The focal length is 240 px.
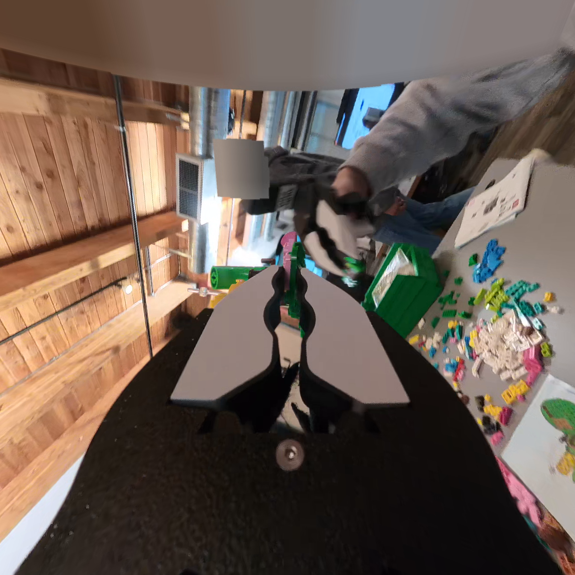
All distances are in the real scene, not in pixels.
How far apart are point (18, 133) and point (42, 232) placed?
0.759 meters

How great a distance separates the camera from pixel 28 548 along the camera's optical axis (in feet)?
7.846

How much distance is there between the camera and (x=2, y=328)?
2.095 meters

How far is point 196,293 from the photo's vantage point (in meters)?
4.484

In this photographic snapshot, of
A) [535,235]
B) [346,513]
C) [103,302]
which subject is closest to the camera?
[346,513]

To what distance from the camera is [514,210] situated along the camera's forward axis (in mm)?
466

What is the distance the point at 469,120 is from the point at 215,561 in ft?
1.449

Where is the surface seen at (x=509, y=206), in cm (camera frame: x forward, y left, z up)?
(48.6, -44.8, 16.3)

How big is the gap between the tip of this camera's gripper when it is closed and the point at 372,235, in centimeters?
117.7

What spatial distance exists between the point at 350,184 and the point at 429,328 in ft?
1.612

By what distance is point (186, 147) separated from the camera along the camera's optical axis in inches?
130.07

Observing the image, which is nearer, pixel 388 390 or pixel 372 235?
pixel 388 390

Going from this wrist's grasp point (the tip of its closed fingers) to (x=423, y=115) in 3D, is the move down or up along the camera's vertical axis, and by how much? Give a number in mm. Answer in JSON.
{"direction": "up", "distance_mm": 212}

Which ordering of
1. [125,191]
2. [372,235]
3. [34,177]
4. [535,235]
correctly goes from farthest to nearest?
[125,191]
[34,177]
[372,235]
[535,235]

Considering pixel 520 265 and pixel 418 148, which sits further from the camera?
pixel 520 265

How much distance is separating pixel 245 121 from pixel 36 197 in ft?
10.961

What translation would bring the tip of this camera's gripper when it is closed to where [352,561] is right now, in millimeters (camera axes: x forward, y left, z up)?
(-106, -10, -52)

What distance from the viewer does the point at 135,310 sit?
346.8cm

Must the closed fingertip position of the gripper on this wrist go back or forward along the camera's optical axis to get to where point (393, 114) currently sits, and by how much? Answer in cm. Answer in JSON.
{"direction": "forward", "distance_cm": 18.1}

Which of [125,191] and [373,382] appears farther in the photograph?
[125,191]

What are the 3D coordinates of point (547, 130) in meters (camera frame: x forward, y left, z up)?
(1.590, -1.717, 1.038)

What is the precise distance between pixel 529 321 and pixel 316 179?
37.2 cm

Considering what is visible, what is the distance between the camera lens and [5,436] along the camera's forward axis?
208.4 centimetres

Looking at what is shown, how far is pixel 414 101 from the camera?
0.311 m

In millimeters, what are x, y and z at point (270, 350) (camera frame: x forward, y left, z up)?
(78, 5, -20)

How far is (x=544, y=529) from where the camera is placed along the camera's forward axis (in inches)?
9.47

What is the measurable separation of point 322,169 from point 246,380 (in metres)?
0.388
